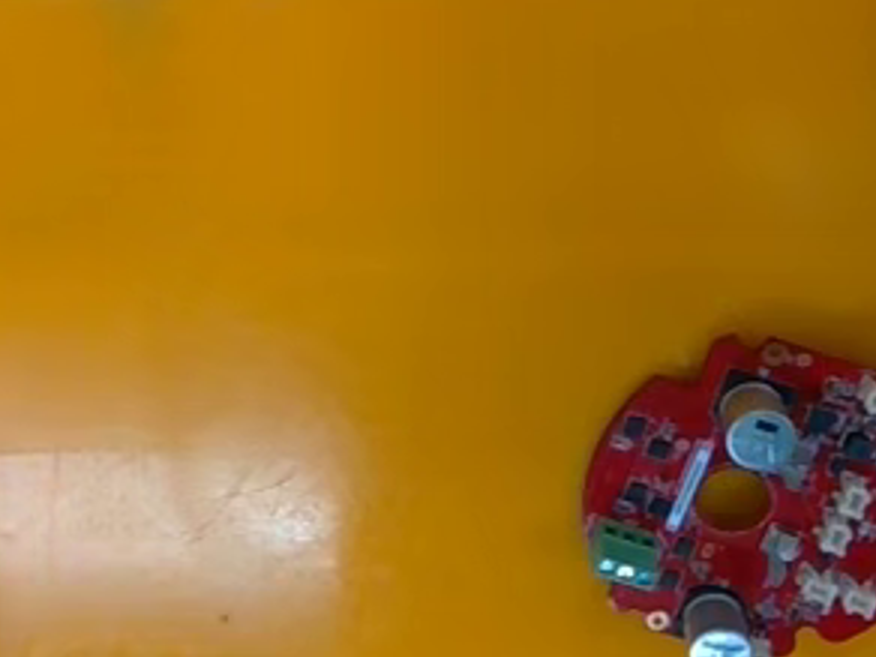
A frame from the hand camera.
(1) Between the green terminal block at column 613, row 550 and the red circuit board at column 856, row 517, which is tinier in actual size?
Solution: The green terminal block
(2) To get to the red circuit board at column 856, row 517 in this view, which way must the green terminal block at column 613, row 550 slide, left or right?
Solution: Right
